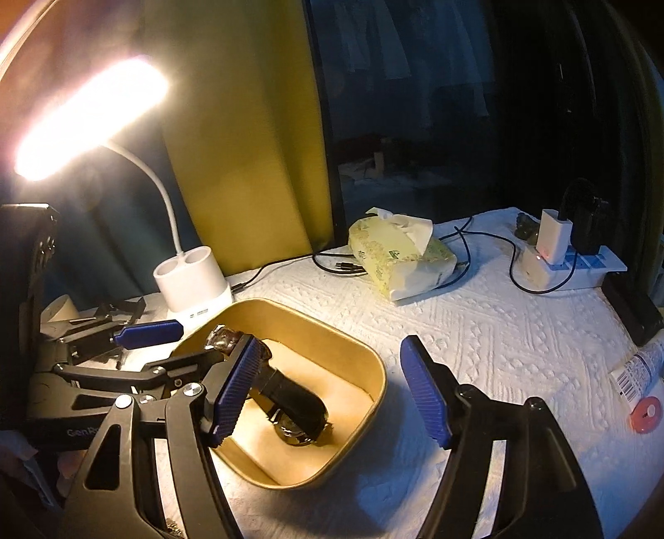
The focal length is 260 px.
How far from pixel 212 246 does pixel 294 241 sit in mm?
126

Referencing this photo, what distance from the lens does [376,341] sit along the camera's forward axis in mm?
235

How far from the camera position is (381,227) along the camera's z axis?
0.293 m

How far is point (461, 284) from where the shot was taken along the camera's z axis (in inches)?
10.95

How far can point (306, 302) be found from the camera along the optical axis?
0.999 feet

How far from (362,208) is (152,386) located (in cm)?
37.1

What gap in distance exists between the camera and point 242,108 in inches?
9.48

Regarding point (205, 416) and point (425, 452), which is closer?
point (205, 416)

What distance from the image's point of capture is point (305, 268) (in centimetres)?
37.1

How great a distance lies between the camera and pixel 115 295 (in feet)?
1.155

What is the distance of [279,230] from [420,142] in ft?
0.882

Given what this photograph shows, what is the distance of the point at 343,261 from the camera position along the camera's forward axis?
0.366 metres

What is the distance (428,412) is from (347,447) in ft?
0.184

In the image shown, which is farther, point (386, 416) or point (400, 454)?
point (386, 416)

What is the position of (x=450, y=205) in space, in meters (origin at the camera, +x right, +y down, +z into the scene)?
(0.222, -0.127, 0.423)

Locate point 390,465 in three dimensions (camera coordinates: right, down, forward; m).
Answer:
(0.040, 0.129, 0.133)

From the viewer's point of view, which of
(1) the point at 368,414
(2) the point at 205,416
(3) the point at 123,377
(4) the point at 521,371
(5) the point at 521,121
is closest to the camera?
(2) the point at 205,416
